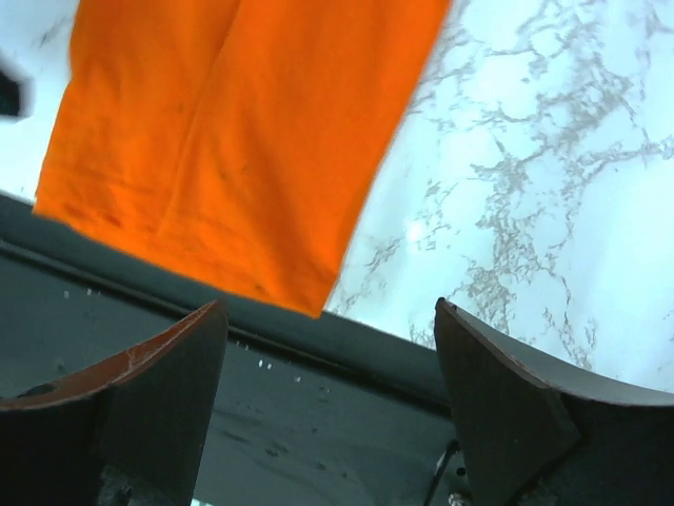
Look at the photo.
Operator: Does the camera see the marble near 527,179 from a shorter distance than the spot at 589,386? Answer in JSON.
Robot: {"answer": false}
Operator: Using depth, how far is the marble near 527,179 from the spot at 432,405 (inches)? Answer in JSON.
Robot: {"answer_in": 6.0}
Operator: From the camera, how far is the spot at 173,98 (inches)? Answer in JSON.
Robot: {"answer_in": 9.3}
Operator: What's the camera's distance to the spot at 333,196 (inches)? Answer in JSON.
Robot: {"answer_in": 9.3}
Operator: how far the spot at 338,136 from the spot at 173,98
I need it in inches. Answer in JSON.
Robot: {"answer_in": 3.9}
